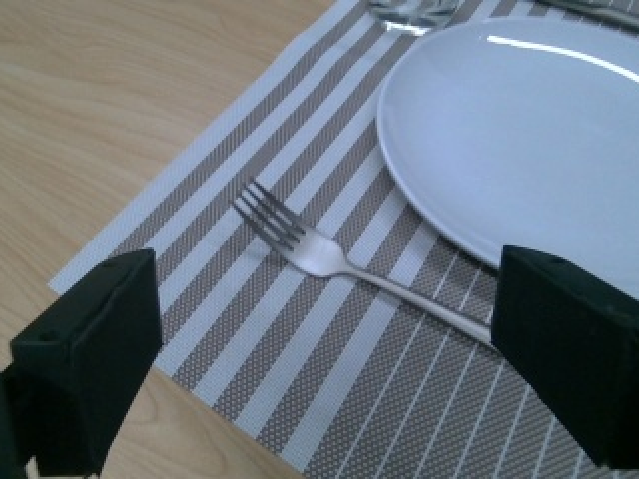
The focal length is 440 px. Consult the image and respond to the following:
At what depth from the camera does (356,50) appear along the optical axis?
0.303 meters

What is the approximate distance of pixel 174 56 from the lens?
0.297 meters

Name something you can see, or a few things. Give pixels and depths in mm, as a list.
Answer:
- plate [558,128]: 266 mm
- mat [268,330]: 200 mm
- fork [308,244]: 220 mm

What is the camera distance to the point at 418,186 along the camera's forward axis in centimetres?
22.5

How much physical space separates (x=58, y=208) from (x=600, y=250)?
0.933 feet

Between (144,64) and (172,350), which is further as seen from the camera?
(144,64)

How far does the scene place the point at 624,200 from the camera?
0.788ft

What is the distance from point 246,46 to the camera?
0.303 metres

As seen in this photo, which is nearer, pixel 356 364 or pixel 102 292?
pixel 102 292

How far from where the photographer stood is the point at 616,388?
7.0 cm

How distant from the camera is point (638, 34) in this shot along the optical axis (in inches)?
12.53

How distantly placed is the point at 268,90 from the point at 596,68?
20.9cm

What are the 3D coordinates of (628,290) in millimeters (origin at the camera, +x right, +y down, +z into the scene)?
(137, 23, 202)

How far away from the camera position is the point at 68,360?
60mm

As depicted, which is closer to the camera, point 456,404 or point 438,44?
point 456,404

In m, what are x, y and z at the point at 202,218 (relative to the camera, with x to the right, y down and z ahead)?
(-0.063, -0.011, 0.230)

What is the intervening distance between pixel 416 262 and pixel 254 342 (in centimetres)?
8.9

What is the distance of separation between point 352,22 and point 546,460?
292mm
